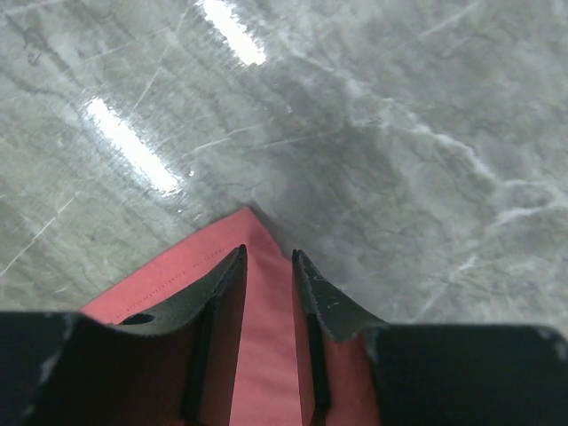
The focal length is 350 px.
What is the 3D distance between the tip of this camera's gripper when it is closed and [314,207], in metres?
0.033

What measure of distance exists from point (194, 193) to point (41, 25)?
0.089 meters

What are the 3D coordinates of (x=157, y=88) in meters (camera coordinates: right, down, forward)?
(-0.052, -0.053, 0.144)

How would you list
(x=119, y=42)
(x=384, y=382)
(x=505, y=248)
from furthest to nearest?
(x=505, y=248) > (x=119, y=42) > (x=384, y=382)

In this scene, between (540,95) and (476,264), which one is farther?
(476,264)

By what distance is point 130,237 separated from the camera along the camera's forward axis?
166 millimetres

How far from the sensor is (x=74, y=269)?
0.171m

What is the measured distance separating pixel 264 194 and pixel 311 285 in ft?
0.225

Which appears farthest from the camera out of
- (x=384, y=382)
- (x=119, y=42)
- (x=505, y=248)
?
(x=505, y=248)

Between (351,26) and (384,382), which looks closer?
(384,382)

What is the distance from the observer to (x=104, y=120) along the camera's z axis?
148 mm

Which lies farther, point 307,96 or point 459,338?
point 307,96

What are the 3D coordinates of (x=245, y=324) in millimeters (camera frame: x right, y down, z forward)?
(-20, 58, 184)

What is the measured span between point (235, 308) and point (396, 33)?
0.408 ft

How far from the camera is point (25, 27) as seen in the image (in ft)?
0.447

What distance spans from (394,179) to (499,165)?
49 millimetres

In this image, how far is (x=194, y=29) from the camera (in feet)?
0.451

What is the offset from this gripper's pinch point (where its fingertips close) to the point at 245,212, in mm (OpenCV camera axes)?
(-12, -19, 14)

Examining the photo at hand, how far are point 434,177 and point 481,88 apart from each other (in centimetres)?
4.2

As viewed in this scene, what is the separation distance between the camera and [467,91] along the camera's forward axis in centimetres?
14.8

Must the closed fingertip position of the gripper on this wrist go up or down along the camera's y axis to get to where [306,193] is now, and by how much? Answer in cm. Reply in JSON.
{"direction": "up", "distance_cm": 2.8}

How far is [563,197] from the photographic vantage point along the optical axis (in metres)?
0.165

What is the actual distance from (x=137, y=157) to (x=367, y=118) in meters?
0.103

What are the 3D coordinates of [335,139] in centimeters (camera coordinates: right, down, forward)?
(2.3, -3.3, 15.3)

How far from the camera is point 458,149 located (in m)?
0.156

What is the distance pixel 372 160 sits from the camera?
6.17 inches

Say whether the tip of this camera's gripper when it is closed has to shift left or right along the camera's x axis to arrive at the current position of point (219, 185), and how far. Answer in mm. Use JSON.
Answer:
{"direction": "left", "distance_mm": 23}
